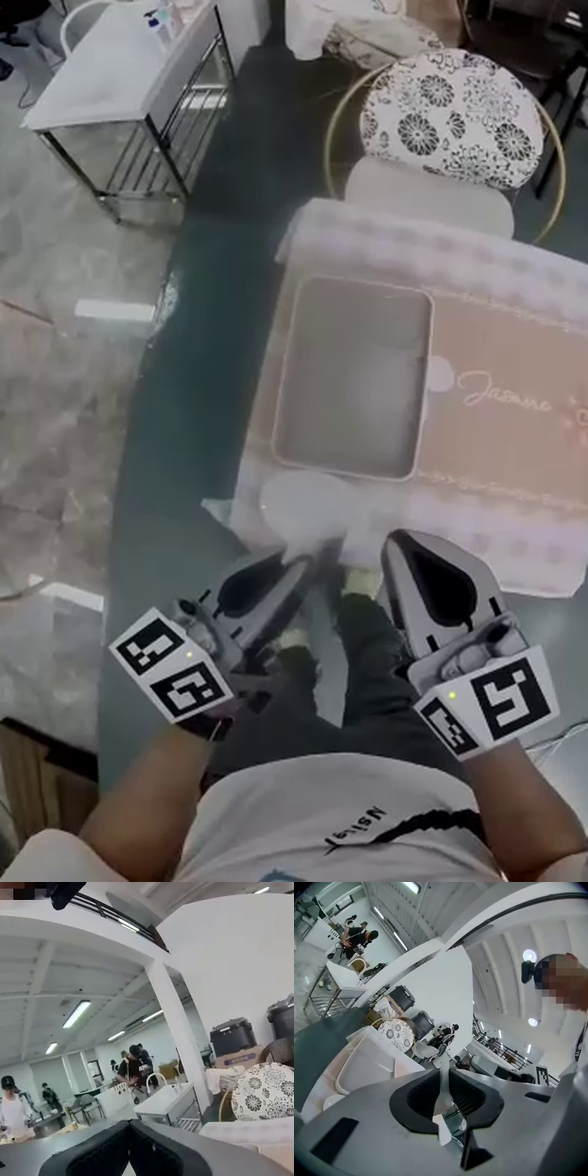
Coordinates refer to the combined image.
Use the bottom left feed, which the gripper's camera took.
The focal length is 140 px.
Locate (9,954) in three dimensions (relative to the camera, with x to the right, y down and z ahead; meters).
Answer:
(-1.400, -0.871, 1.061)

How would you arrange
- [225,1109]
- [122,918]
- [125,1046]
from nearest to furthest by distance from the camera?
[225,1109]
[122,918]
[125,1046]

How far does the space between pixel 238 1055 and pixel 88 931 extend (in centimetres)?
199.8

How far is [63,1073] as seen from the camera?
4.375 m

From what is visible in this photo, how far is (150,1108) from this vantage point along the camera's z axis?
1.294 m

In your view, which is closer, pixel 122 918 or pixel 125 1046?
pixel 122 918

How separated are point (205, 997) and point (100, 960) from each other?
1828 millimetres

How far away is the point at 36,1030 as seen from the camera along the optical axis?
279.5cm

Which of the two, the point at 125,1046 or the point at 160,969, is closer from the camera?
the point at 160,969

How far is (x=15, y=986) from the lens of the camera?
1.462 meters

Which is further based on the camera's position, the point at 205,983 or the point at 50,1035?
the point at 50,1035

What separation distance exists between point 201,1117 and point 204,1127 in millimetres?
1303

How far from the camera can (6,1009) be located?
67.66 inches

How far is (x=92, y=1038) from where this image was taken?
4594mm

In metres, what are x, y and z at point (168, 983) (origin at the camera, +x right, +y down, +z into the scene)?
(0.318, -0.656, 2.073)

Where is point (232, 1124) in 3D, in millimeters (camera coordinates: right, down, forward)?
(352, 357, 452)

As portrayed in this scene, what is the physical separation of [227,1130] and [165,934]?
11.103 ft

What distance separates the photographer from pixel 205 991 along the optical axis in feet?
8.188

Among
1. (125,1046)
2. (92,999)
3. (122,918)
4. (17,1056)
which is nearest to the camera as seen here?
(122,918)

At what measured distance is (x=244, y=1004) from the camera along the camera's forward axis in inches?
83.50

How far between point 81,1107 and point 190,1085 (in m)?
3.061

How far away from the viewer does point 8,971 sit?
1214mm

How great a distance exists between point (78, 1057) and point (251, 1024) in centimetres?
488.1
